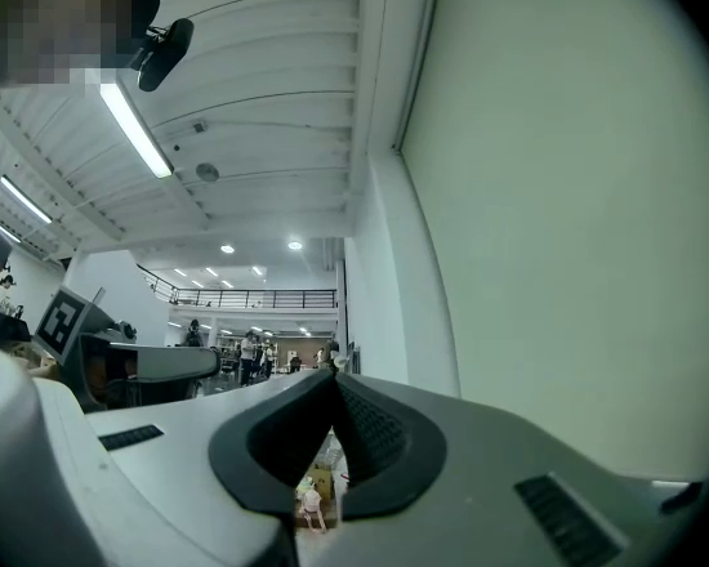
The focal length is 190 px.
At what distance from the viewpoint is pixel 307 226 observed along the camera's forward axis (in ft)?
7.114

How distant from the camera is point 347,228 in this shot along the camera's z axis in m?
2.210

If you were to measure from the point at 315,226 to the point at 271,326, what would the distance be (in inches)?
111.68

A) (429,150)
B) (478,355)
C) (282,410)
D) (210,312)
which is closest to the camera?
(282,410)

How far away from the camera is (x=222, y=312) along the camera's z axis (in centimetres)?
389.4

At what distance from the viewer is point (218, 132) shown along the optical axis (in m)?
1.077

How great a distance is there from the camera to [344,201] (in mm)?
2052

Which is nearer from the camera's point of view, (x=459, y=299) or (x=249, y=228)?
(x=459, y=299)

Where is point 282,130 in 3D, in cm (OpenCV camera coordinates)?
(-53.2, -119.2, 120.7)

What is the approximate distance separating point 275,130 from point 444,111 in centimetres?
123.4

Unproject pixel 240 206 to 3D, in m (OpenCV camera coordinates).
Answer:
(-1.298, -0.885, 1.916)

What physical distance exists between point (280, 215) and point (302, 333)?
107.21 inches

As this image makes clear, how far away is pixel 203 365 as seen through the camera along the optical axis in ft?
0.454

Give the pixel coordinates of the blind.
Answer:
(583, 208)

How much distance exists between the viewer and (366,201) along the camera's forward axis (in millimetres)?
1447

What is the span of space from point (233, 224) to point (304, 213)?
89.1 cm

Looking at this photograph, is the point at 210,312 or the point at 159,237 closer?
the point at 159,237

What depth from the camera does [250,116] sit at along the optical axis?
1.041 m
